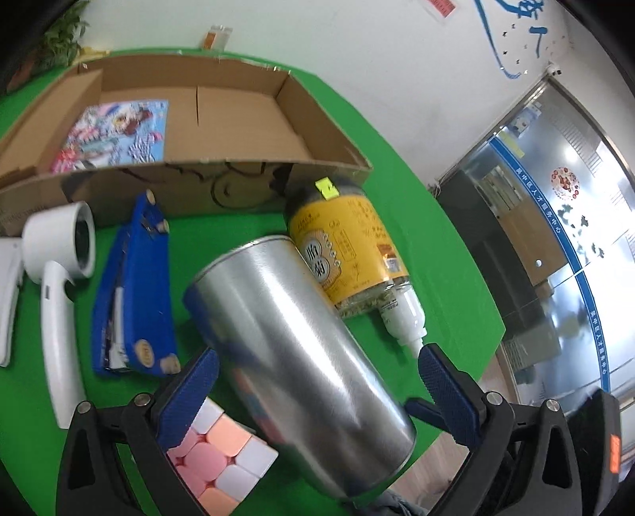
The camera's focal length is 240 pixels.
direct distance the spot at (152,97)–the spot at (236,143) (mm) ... 207
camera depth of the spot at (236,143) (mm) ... 287
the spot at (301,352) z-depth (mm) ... 126
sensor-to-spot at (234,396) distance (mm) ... 163
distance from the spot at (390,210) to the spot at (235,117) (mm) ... 317
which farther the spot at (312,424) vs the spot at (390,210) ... spot at (390,210)
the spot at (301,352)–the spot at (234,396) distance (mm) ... 83
